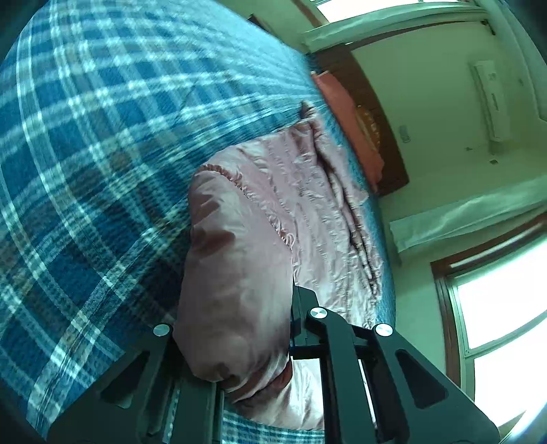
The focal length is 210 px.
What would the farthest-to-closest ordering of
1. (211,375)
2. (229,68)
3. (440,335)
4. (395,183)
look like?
1. (395,183)
2. (440,335)
3. (229,68)
4. (211,375)

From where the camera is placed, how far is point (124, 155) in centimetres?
9.3

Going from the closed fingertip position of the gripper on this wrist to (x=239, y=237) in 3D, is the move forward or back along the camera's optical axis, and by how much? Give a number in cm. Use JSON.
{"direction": "back", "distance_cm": 4.3}

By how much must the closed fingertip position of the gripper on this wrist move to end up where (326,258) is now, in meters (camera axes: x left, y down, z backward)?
(-0.063, 0.007, -0.117)

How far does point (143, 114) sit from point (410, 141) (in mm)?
2219

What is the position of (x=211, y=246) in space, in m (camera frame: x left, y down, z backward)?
(0.026, 0.009, -0.086)

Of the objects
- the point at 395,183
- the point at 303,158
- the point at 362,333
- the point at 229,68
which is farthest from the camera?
the point at 395,183

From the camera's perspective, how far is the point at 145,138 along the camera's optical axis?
4.19 inches

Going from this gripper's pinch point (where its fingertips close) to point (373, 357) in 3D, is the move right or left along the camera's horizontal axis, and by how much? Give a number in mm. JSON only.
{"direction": "right", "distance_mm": 38}

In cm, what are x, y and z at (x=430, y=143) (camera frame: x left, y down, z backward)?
(-155.8, -80.0, -158.6)

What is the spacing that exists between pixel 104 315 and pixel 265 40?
72.7 cm

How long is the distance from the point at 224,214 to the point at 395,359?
9.0cm

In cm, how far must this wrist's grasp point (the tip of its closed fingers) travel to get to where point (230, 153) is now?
9.4

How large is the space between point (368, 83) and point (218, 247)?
1994 millimetres

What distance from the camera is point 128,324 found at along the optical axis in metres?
0.075

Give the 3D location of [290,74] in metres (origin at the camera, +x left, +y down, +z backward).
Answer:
(-0.051, -0.450, -0.530)

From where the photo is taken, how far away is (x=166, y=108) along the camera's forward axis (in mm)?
123

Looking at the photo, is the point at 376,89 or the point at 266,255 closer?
the point at 266,255

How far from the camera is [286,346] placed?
3.08 inches

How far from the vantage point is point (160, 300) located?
0.309 feet

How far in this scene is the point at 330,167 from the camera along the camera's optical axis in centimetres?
36.2

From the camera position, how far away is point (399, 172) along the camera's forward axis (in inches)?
70.54

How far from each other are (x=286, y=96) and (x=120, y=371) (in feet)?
1.552

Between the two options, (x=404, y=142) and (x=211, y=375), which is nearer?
(x=211, y=375)

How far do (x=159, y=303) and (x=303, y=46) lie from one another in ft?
6.437

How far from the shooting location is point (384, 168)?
1.799 meters

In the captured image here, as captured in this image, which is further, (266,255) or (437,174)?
(437,174)
